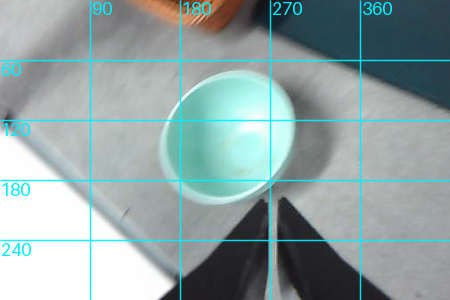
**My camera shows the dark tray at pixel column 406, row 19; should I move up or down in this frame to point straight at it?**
In the picture, up.

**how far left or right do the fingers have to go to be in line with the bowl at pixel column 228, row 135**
Estimate: 4.3 cm left.

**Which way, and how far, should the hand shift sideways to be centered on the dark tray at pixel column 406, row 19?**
Looks like 13.4 cm right.

